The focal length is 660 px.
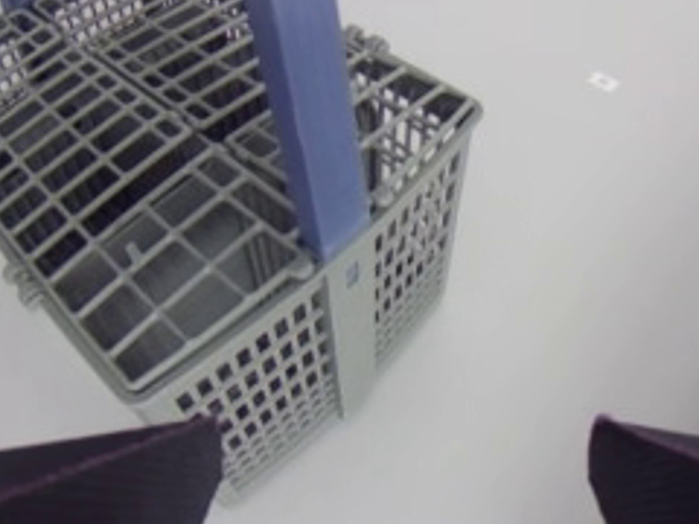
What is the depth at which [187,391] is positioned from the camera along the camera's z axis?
168 mm

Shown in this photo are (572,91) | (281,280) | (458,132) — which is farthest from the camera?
(572,91)

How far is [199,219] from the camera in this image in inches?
7.49

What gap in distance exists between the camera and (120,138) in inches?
8.53

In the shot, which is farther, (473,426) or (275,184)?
(473,426)

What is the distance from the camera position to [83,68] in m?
0.237

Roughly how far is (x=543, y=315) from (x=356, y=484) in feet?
0.392

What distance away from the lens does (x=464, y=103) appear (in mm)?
217

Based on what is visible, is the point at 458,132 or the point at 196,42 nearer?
the point at 458,132

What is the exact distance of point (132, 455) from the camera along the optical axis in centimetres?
7.6

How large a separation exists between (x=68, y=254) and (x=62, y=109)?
0.068 m

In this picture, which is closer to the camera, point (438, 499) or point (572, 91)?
point (438, 499)

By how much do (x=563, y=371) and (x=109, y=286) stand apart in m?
0.202

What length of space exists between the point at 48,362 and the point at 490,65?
0.323 meters

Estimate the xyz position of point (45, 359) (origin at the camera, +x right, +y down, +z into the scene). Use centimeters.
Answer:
(-15.1, 4.7, 30.1)

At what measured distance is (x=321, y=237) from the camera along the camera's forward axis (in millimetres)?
172

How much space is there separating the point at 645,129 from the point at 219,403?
321 millimetres

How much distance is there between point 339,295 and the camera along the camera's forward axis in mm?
195

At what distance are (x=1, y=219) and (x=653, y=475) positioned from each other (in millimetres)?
198

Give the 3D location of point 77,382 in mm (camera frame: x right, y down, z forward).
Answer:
(-130, 57, 294)

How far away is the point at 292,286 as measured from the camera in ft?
0.585

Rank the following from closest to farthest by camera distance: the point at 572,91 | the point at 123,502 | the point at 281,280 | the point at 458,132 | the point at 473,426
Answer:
the point at 123,502
the point at 281,280
the point at 458,132
the point at 473,426
the point at 572,91

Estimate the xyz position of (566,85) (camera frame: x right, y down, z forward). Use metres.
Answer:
(0.140, -0.116, 0.406)
